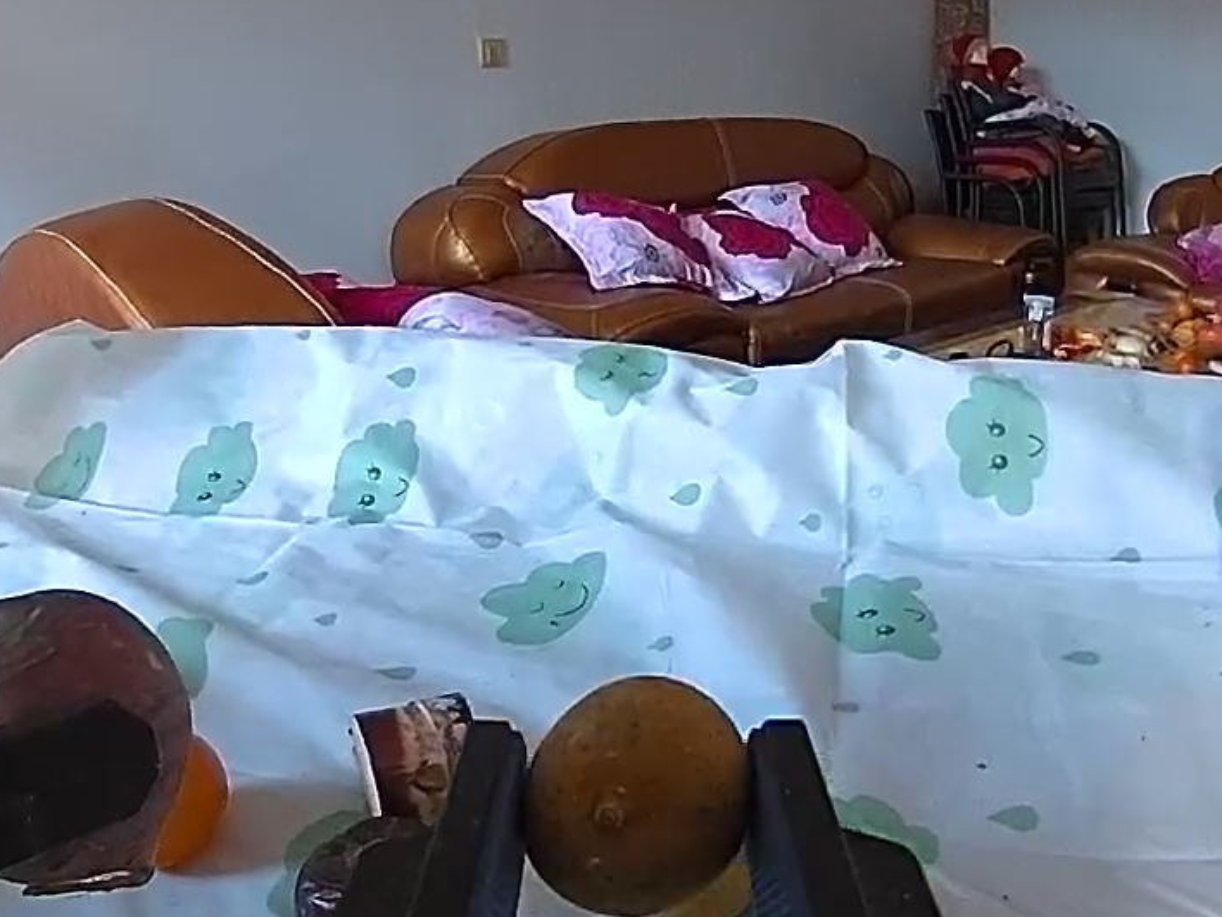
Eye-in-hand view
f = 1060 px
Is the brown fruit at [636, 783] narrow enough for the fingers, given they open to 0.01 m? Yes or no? no
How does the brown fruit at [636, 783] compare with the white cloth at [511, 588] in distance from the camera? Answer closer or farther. closer
